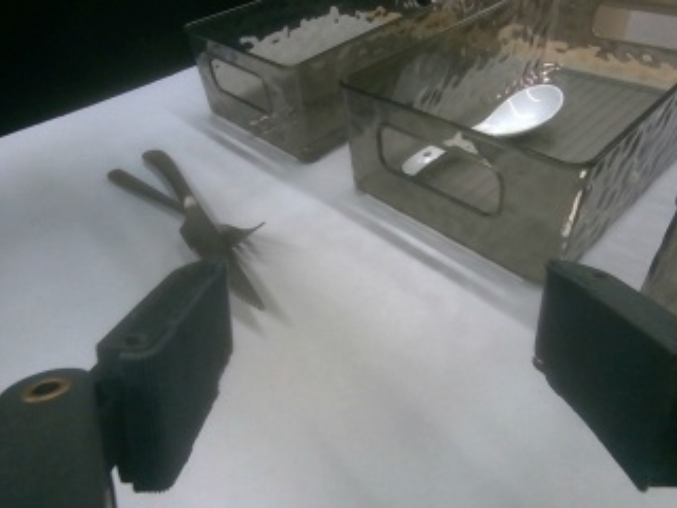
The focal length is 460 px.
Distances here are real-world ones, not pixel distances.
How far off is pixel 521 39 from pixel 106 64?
0.84m

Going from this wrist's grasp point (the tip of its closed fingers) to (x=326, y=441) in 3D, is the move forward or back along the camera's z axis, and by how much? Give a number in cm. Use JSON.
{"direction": "forward", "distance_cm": 8.1}

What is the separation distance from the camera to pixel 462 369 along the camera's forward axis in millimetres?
211

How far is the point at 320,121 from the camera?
0.34m

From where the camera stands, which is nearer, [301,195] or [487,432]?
[487,432]

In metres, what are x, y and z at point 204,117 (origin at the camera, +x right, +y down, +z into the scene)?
(-0.125, -0.128, 0.429)

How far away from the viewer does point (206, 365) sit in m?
0.09

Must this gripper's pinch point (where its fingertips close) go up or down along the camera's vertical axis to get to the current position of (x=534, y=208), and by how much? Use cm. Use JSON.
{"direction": "up", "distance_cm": 3.0}

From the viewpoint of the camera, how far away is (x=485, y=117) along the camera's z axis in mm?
368

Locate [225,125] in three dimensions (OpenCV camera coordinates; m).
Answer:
(-0.102, -0.115, 0.413)

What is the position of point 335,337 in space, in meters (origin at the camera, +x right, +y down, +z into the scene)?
(-0.002, 0.042, 0.232)

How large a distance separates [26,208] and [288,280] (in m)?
0.23

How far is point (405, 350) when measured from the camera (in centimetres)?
22.2

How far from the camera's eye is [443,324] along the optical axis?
0.756 ft

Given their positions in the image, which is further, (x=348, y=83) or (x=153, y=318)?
(x=348, y=83)

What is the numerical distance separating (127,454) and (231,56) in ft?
1.09

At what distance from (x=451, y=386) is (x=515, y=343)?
3.9 cm

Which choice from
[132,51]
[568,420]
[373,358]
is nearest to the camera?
[568,420]

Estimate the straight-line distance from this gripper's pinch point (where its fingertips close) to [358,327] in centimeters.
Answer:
12.6

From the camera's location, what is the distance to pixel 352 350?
0.23 meters

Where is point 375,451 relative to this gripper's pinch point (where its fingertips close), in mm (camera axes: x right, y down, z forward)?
(6, 73, 76)

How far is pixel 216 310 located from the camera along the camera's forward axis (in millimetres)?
91

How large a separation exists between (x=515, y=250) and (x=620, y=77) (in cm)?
26.2

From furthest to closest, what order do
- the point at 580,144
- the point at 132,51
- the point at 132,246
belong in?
the point at 132,51, the point at 580,144, the point at 132,246

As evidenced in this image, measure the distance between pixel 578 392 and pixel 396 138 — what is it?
0.20 m

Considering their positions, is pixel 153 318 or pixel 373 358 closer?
pixel 153 318

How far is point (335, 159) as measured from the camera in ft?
1.16
